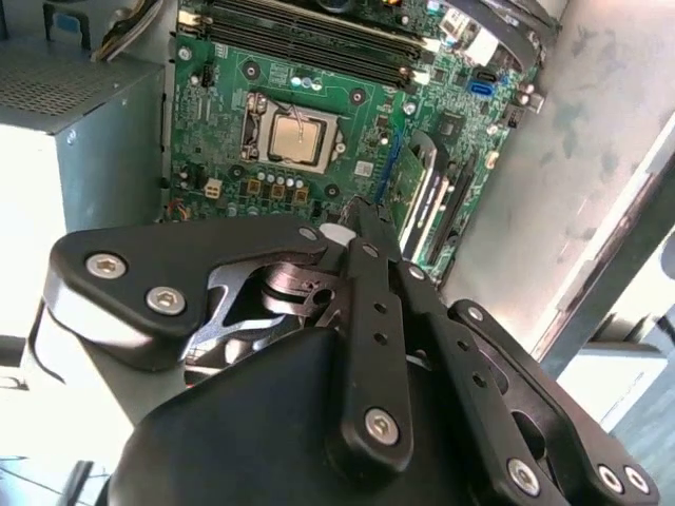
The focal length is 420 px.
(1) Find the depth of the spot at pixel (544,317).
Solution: 8.4 inches
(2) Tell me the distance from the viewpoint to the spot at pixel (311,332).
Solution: 3.4 inches
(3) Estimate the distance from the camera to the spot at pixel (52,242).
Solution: 7.3 inches
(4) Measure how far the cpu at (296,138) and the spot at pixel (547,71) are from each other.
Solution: 7.1 inches
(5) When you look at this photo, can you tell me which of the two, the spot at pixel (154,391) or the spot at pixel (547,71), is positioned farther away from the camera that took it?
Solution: the spot at pixel (547,71)
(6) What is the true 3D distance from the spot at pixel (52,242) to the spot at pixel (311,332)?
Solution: 6.2 inches
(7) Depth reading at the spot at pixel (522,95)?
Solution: 11.4 inches
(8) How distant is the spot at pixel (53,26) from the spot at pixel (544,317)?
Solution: 13.6 inches
